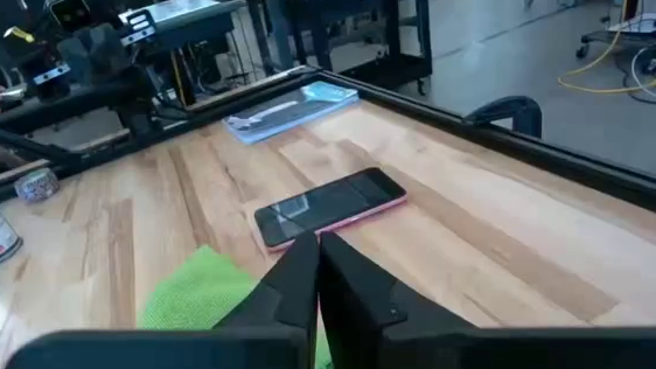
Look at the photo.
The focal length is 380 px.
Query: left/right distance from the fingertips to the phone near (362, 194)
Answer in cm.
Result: 7.2 cm right.
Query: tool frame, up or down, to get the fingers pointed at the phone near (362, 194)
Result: It's down in the gripper's frame.
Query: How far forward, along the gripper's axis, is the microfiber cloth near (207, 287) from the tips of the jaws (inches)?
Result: 6.0 in or so.
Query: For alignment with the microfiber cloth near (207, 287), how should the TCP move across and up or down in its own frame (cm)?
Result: Go 7.1 cm left and 12.2 cm down.
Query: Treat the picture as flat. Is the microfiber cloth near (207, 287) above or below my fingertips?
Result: In the picture, the microfiber cloth near (207, 287) is below the fingertips.
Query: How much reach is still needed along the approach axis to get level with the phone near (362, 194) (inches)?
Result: 11.0 in forward.
